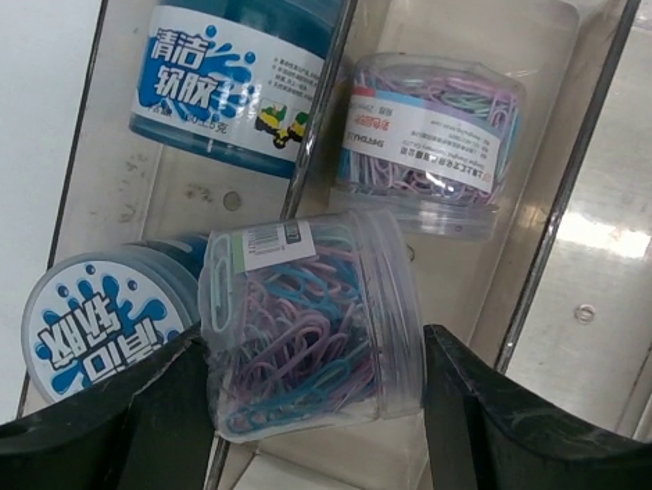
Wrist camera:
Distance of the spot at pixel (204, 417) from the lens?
The camera is 12.6 centimeters from the spot at pixel (204, 417).
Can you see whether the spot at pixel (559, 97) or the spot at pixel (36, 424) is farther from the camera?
The spot at pixel (559, 97), I'd say.
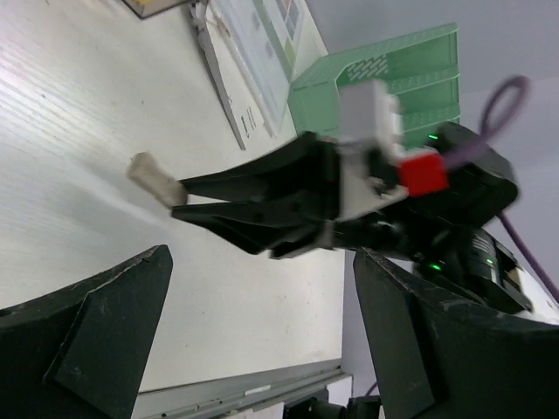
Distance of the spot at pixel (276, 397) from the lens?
The camera is 51.1 centimeters from the spot at pixel (276, 397).
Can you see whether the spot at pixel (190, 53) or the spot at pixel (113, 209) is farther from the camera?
The spot at pixel (190, 53), I'd say.
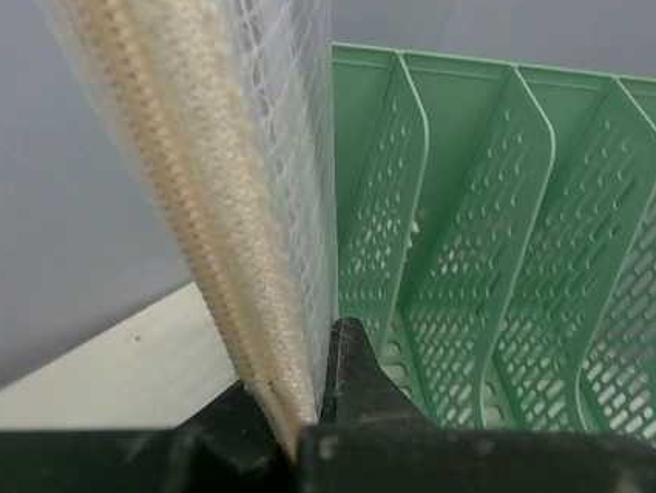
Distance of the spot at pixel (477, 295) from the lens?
The camera is 43.3 centimeters from the spot at pixel (477, 295).
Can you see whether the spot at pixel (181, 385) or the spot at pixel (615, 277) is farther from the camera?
The spot at pixel (181, 385), I'd say.
